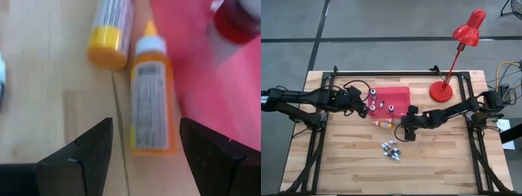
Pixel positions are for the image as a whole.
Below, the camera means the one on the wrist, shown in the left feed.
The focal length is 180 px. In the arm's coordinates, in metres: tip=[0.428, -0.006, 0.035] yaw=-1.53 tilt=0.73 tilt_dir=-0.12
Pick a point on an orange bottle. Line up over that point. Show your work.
Orange bottle: pixel (150, 98)
Spot straight below the gripper: (147, 131)
Error right in the picture ≈ 0.003 m
Error up in the picture ≈ 0.023 m
Picture right, in the arm's axes = (cos(yaw), sin(yaw)) = (cos(-1.53), sin(-1.53)) = (0.041, -0.999)
Picture up, in the arm's axes = (-sin(yaw), cos(yaw)) = (0.999, 0.041)
Move = error right × picture right + error up × picture up = 0.003 × (0.041, -0.999) + 0.023 × (0.999, 0.041) = (0.023, -0.002) m
Goal = tip + move = (0.428, -0.006) + (0.023, -0.002) = (0.451, -0.008) m
Length of the move = √(0.023² + (-0.002)²) = 0.023 m
Lined up before the move (within 0.02 m)? 0.023 ≥ 0.02, so no
